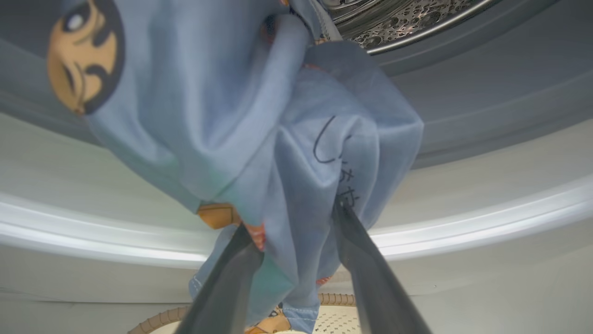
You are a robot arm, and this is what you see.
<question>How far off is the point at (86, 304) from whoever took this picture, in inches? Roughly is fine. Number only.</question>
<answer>9</answer>
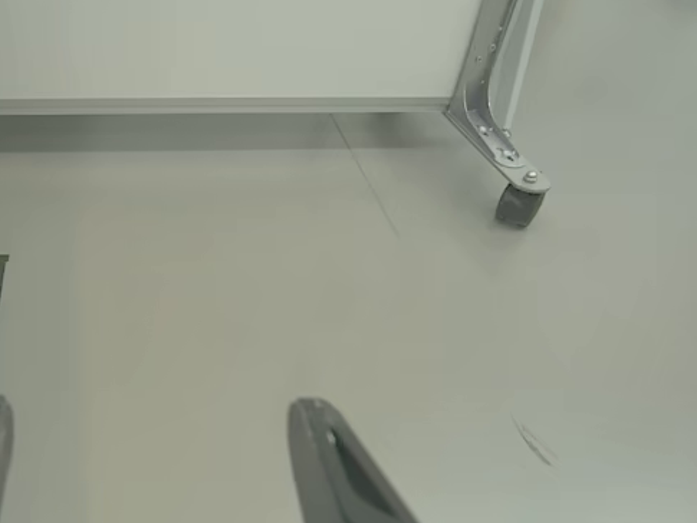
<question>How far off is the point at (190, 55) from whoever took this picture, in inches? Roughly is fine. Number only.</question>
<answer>31</answer>
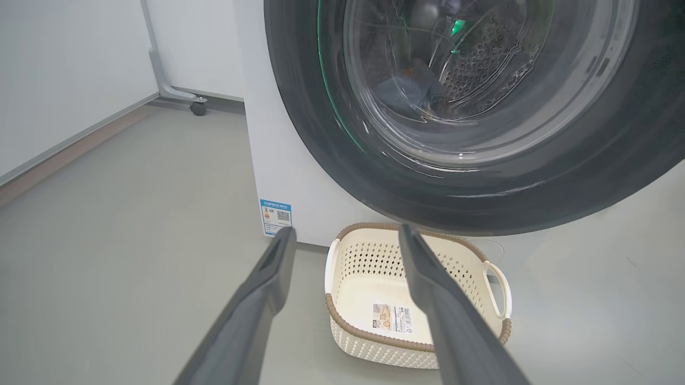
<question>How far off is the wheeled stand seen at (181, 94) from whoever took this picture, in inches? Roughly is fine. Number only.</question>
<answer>38</answer>
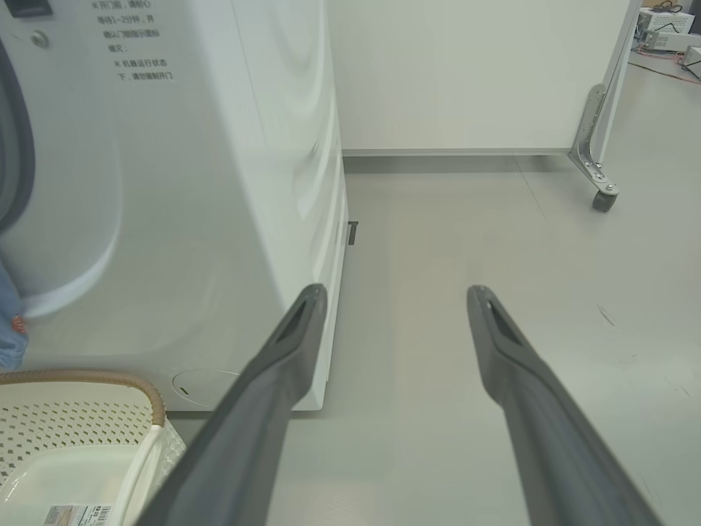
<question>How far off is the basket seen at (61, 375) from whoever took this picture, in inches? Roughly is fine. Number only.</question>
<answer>15</answer>
